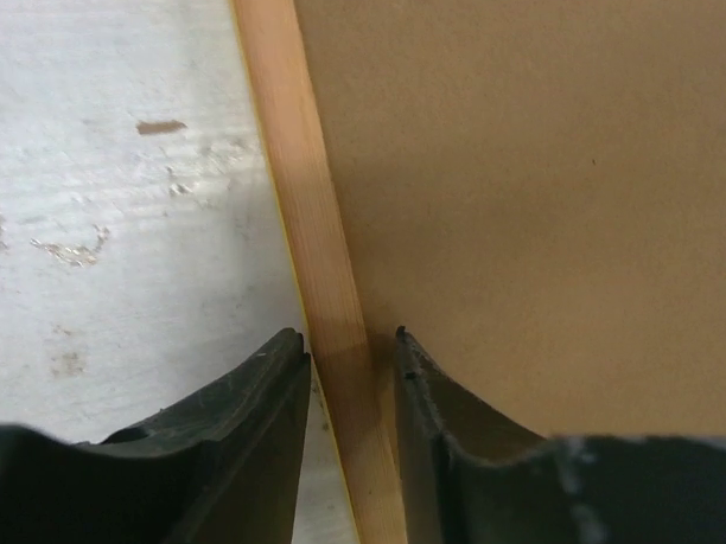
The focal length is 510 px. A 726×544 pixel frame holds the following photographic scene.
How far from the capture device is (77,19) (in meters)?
0.135

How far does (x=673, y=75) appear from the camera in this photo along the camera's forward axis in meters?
0.162

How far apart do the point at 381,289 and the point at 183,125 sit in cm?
7.2

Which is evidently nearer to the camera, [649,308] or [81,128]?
[81,128]

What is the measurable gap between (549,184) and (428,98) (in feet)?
0.151

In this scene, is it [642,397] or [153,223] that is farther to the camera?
[642,397]

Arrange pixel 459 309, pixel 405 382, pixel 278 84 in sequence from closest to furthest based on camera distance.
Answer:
pixel 405 382 → pixel 278 84 → pixel 459 309

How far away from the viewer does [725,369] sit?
0.178 metres

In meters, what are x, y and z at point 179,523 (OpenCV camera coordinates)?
(-0.020, 0.027, 0.055)

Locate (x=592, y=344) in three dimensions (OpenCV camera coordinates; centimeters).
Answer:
(7.5, 2.4, 16.7)

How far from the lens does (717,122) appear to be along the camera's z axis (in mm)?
167

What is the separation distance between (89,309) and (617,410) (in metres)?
0.169

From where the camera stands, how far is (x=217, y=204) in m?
0.147

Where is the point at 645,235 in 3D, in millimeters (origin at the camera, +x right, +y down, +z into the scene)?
(92, -12, 166)

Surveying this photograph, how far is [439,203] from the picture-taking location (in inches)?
5.98

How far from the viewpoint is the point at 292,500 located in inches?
4.52

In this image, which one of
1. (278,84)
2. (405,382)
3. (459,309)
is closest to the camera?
(405,382)

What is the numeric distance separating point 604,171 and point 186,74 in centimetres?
12.8

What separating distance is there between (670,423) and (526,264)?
8.1 cm

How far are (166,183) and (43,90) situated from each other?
38 mm

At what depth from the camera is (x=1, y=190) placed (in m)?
0.136

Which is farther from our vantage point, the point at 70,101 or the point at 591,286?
the point at 591,286

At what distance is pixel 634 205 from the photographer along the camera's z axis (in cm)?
16.4
